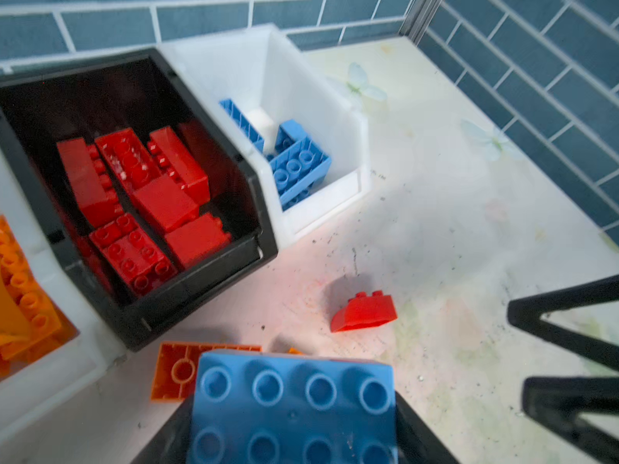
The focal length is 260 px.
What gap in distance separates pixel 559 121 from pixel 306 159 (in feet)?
1.51

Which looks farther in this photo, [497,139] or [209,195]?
[497,139]

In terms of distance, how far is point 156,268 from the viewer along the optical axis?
182 mm

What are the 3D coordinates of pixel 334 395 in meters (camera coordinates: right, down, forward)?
(0.007, 0.044, 0.073)

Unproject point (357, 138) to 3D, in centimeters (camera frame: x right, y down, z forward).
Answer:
(4.2, -7.9, 24.7)

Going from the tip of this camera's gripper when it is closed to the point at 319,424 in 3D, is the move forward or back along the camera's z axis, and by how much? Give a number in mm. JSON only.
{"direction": "back", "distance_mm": 21}

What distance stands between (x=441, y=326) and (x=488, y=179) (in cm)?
23.7

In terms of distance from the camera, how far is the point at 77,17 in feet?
0.85

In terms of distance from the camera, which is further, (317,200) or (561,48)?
(561,48)

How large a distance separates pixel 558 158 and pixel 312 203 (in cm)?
48.6

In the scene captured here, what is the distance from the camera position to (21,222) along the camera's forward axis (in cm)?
12.4

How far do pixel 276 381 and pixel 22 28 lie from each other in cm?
38.5

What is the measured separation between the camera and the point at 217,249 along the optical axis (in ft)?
0.65

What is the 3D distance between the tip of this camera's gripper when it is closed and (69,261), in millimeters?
125

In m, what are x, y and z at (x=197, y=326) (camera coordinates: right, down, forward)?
(-0.089, 0.070, 0.195)

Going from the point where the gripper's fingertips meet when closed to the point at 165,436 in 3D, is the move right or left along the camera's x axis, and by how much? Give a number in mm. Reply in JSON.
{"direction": "left", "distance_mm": 33}

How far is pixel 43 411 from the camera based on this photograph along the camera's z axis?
0.416 ft

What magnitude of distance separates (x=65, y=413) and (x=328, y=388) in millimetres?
191

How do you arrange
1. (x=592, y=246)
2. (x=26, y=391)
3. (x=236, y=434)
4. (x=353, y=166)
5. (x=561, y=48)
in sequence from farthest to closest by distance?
1. (x=561, y=48)
2. (x=592, y=246)
3. (x=353, y=166)
4. (x=26, y=391)
5. (x=236, y=434)

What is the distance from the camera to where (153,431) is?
0.16 m

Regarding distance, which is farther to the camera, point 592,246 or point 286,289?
point 592,246

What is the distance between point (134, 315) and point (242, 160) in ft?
0.38

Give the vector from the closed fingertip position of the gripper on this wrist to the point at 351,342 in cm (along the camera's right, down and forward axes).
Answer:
(4.3, 3.5, 13.4)

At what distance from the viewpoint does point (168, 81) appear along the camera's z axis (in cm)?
20.0

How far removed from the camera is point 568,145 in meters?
0.46

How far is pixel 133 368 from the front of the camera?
171 mm

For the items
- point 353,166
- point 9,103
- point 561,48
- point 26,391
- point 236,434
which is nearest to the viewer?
point 236,434
